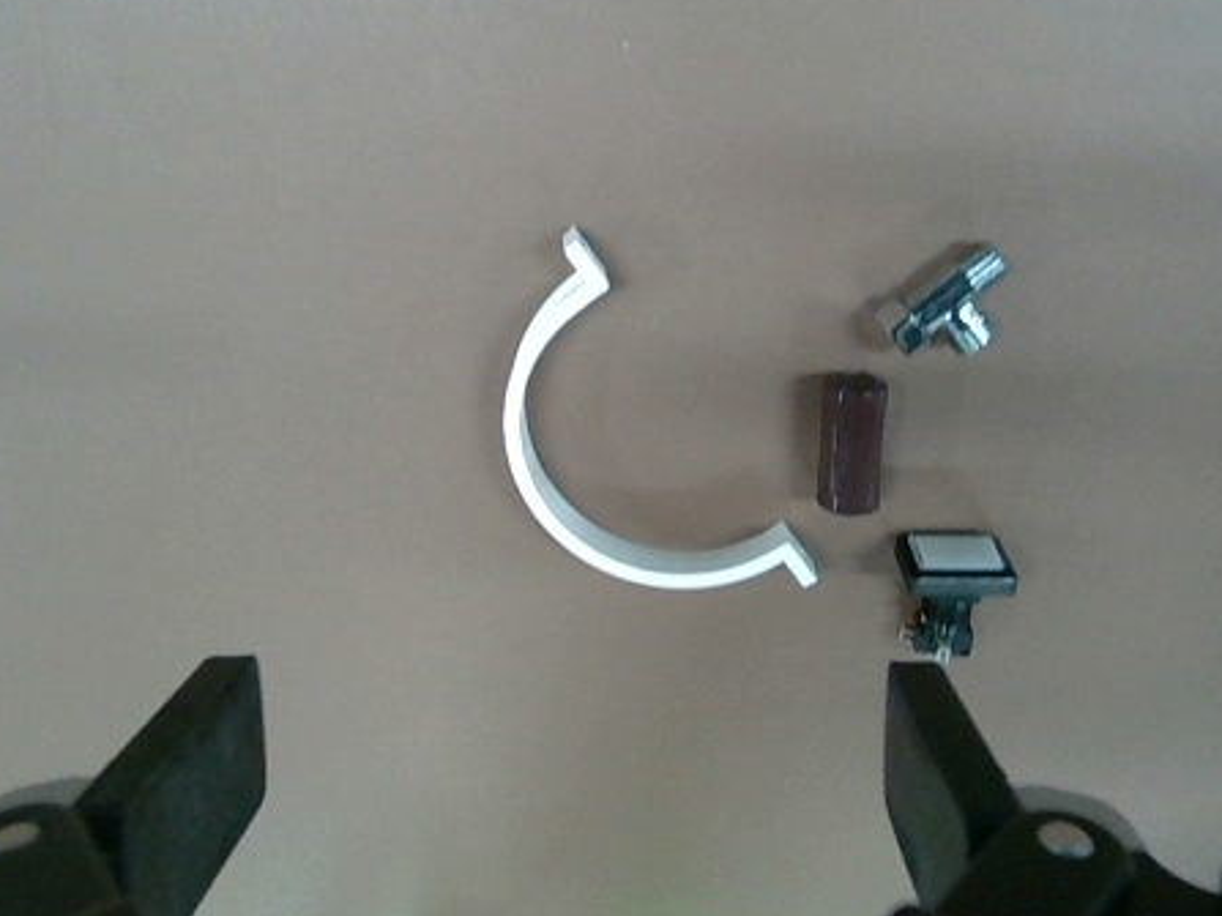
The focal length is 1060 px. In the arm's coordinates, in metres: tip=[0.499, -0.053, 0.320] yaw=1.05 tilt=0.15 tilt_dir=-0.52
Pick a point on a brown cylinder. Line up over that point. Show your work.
Brown cylinder: at (854, 397)
Spot straight below the gripper: (616, 287)
Gap right in the image ≈ 0.105 m
Gap up in the image ≈ -0.048 m
Image right, in the arm's axes = (cos(yaw), sin(yaw)) = (cos(1.05), sin(1.05)) = (0.498, 0.867)
Image up, in the arm's axes = (-sin(yaw), cos(yaw)) = (-0.867, 0.498)
Move = gap right * image right + gap up * image up = 0.105 * (0.498, 0.867) + (-0.048) * (-0.867, 0.498) = (0.094, 0.067) m
New position = tip + move = (0.499, -0.053) + (0.094, 0.067) = (0.593, 0.014) m
Distance to move = sqrt(0.094^2 + 0.067^2) = 0.115 m
Lined up to begin with (within 0.02 m)? 0.115 >= 0.02, so no
